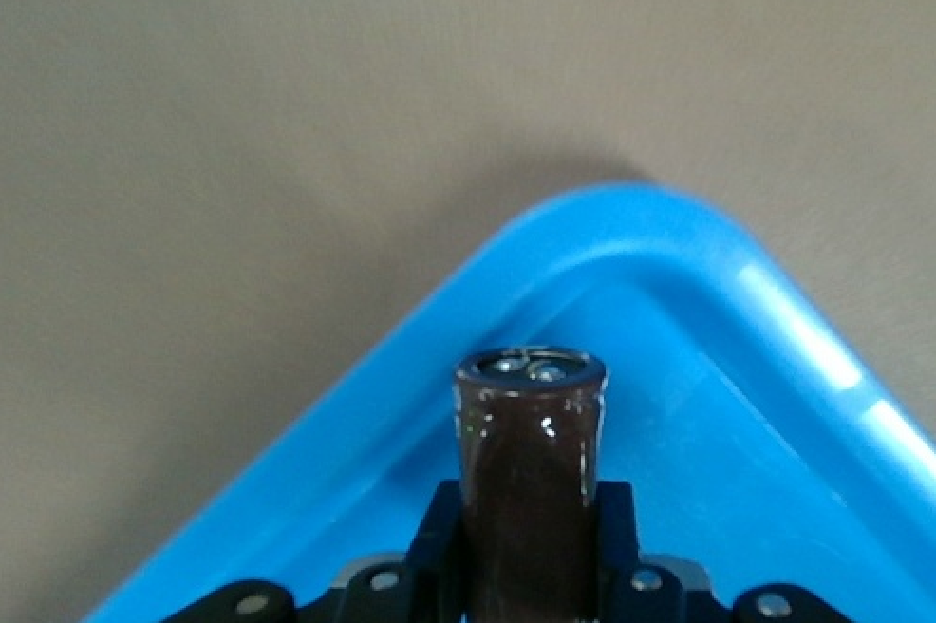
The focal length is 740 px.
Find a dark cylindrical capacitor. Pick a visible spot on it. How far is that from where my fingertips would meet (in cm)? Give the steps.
Where the fingertips would meet: at (533, 550), depth ≈ 16.4 cm
Dark cylindrical capacitor: at (530, 538), depth ≈ 13.2 cm
Ahead = object depth − fingertip depth = 13.2 − 16.4 = -3.2 cm
Right of the fingertips ≈ 0.2 cm
Down from the fingertips ≈ -1.4 cm
Total distance = √(ahead² + right² + down²) = √((-3.2)² + 0.2² + (-1.4)²) = 3.5 cm
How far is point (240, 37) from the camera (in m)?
0.164
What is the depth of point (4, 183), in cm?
16.8
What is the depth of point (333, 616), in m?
0.115
